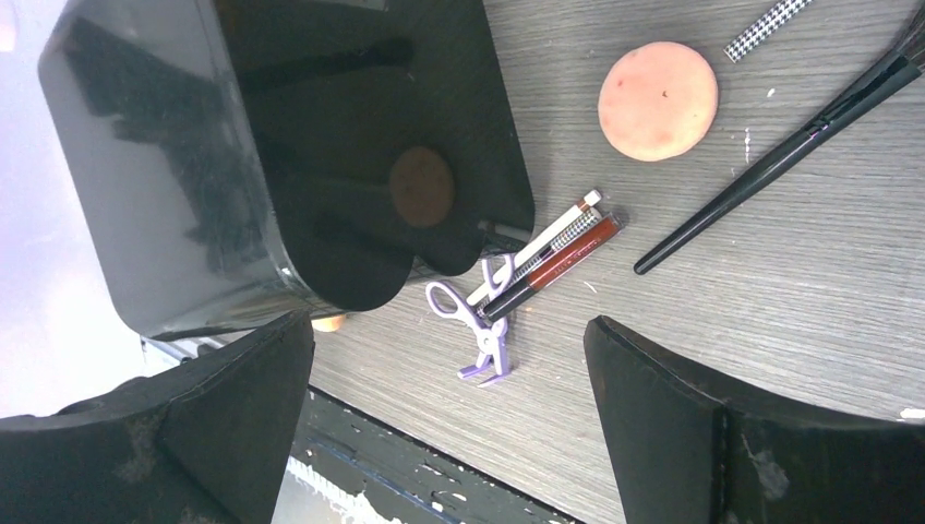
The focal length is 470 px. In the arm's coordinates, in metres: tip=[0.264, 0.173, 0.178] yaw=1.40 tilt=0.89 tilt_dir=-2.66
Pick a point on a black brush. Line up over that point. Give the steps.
Black brush: at (897, 70)
Going straight down, the gripper lands at: (618, 251)
Gap right in the picture ≈ 0.111 m
Gap up in the picture ≈ 0.088 m
Picture right, in the arm's axes = (cos(yaw), sin(yaw)) = (cos(1.40), sin(1.40)) = (0.170, 0.985)
Picture up, in the arm's axes = (-sin(yaw), cos(yaw)) = (-0.985, 0.170)
Move = gap right × picture right + gap up × picture up = 0.111 × (0.170, 0.985) + 0.088 × (-0.985, 0.170) = (-0.068, 0.124) m
Goal = tip + move = (0.264, 0.173) + (-0.068, 0.124) = (0.196, 0.297) m
Length of the move = √((-0.068)² + 0.124²) = 0.141 m
Already lined up (within 0.02 m)? 0.141 ≥ 0.02, so no
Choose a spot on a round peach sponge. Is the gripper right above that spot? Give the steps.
Round peach sponge: at (660, 92)
Going straight down, the gripper lands at: (618, 251)
Gap right in the picture ≈ 0.021 m
Gap up in the picture ≈ 0.087 m
Picture right, in the arm's axes = (cos(yaw), sin(yaw)) = (cos(1.40), sin(1.40)) = (0.170, 0.985)
Picture up, in the arm's axes = (-sin(yaw), cos(yaw)) = (-0.985, 0.170)
Move = gap right × picture right + gap up × picture up = 0.021 × (0.170, 0.985) + 0.087 × (-0.985, 0.170) = (-0.082, 0.035) m
Goal = tip + move = (0.264, 0.173) + (-0.082, 0.035) = (0.182, 0.208) m
Length of the move = √((-0.082)² + 0.035²) = 0.089 m
Lined up (within 0.02 m)? 0.089 ≥ 0.02, so no
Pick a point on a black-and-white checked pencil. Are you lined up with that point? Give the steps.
Black-and-white checked pencil: at (743, 38)
Going straight down, the gripper lands at: (618, 251)
Gap right in the picture ≈ 0.054 m
Gap up in the picture ≈ 0.108 m
Picture right, in the arm's axes = (cos(yaw), sin(yaw)) = (cos(1.40), sin(1.40)) = (0.170, 0.985)
Picture up, in the arm's axes = (-sin(yaw), cos(yaw)) = (-0.985, 0.170)
Move = gap right × picture right + gap up × picture up = 0.054 × (0.170, 0.985) + 0.108 × (-0.985, 0.170) = (-0.097, 0.072) m
Goal = tip + move = (0.264, 0.173) + (-0.097, 0.072) = (0.167, 0.245) m
Length of the move = √((-0.097)² + 0.072²) = 0.121 m
Lined up (within 0.02 m)? 0.121 ≥ 0.02, so no
